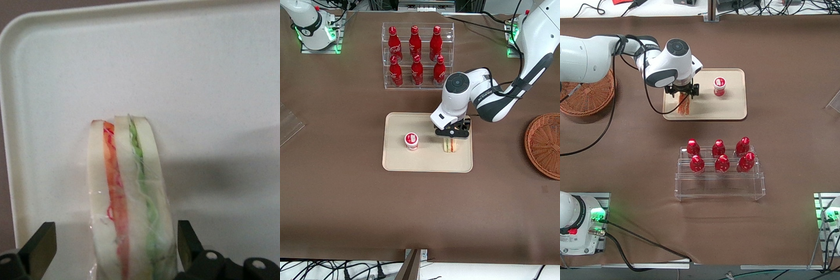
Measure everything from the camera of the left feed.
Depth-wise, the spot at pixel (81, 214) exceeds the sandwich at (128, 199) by 2.3 inches.
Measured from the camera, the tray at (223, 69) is 7.3 inches away.
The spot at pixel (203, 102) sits 7.3 inches from the camera.
